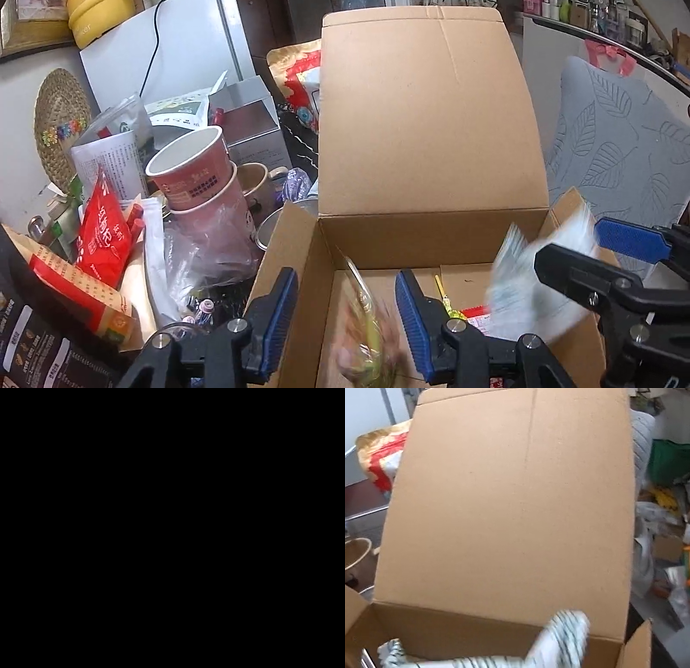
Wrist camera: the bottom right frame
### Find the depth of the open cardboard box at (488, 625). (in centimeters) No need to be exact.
23 cm.

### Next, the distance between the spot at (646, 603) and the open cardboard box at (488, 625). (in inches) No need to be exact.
51 in.

